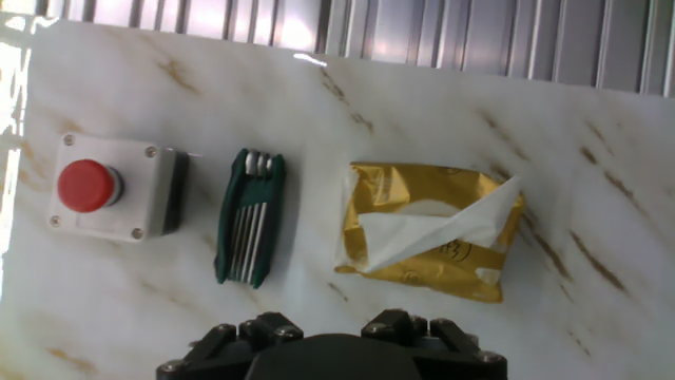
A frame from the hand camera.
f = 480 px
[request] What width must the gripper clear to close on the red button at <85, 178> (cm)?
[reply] 3.3cm.
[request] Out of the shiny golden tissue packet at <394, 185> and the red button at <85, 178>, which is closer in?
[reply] The red button.
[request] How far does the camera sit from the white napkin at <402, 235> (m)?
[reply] 0.328m.
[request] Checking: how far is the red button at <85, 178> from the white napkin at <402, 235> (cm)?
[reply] 20.9cm.
